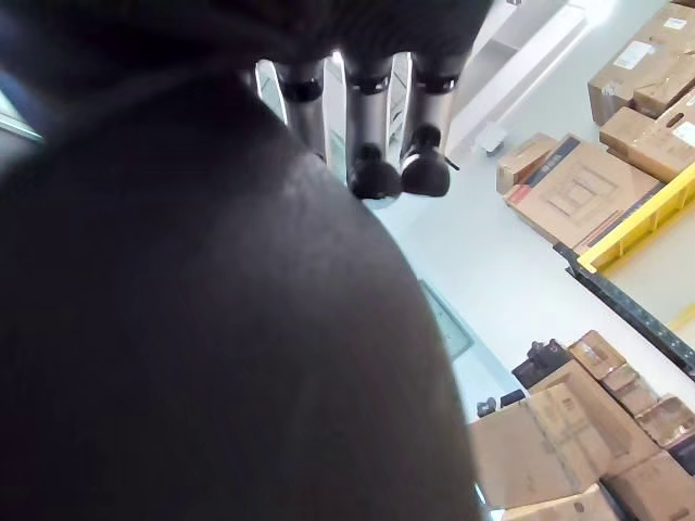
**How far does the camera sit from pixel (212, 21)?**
Around 5 cm

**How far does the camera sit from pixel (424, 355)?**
Around 5 cm

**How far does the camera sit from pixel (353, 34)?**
Around 6 cm

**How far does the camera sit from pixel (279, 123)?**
Around 6 cm

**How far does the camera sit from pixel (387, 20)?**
Around 6 cm

